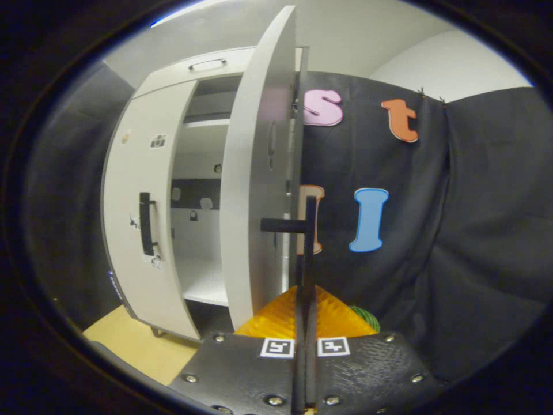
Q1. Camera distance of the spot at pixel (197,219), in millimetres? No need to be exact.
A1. 669

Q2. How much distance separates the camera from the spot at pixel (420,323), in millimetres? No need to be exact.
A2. 636

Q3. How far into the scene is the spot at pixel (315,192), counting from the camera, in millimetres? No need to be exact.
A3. 711

